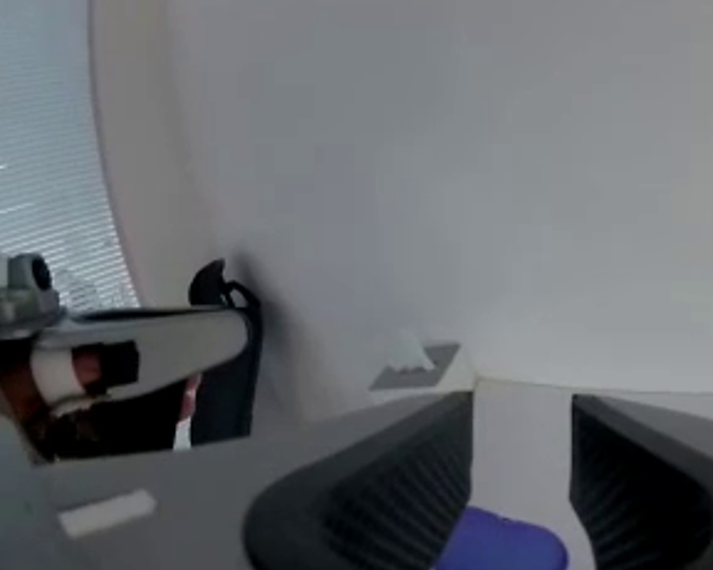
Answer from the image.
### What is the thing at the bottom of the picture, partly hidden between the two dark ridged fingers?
It is a smooth, rounded blue-purple object, only partly in view.

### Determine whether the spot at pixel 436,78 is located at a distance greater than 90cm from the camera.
No

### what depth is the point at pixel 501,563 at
Approx. 23.9cm

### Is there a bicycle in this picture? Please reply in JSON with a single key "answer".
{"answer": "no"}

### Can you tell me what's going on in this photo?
Two dark ridged gripper fingers reach over a pale surface with a blue-purple object on it, with a plain light wall behind, and a black bag-like item and a window with blinds to the left.

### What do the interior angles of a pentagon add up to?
540 degrees

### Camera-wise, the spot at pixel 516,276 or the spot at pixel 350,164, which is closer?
The spot at pixel 516,276

